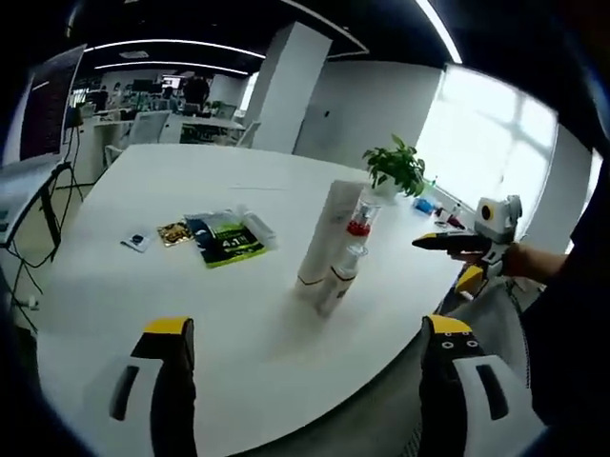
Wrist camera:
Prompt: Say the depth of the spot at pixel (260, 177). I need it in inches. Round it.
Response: Its depth is about 28 inches.

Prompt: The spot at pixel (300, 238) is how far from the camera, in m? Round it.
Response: Approximately 0.45 meters.

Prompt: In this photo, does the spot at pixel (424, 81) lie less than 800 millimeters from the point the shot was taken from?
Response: No.

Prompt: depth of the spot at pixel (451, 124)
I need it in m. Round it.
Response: Approximately 1.80 meters.

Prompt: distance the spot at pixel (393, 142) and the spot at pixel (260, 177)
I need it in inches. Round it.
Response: About 95 inches.

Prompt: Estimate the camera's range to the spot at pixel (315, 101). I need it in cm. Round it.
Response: 343 centimeters from the camera.

